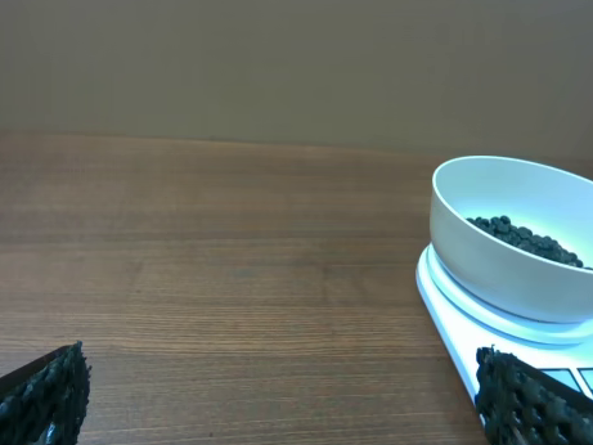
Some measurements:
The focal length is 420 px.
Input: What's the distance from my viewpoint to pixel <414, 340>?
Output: 32.5 centimeters.
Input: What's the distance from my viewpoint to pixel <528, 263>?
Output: 25.7 centimeters.
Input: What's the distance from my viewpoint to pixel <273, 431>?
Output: 25.3 centimeters.
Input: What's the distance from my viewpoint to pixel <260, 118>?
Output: 59.7 centimeters.
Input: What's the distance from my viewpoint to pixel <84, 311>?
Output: 31.7 centimeters.
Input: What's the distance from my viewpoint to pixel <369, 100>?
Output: 59.5 centimeters.
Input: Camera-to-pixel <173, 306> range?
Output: 33.1 centimeters.
